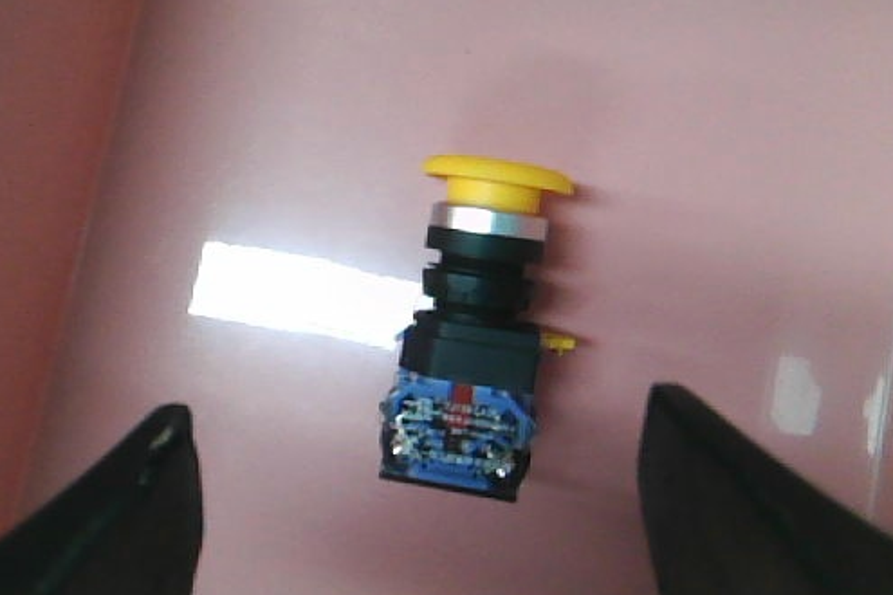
Which way should I jog the tool to line it up with the yellow cap at (487, 183), left or right? Return JSON.
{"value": "right"}
Compute the distance along the gripper's forward axis from the finger tips to the yellow cap at (487, 183). Measure in cm. Return JSON.
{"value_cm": 10.3}
Is the yellow cap at (487, 183) higher or lower than the gripper's aim point in the wrist camera, and by what distance, in cm? Return JSON. Positive means up.
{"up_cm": 0.5}
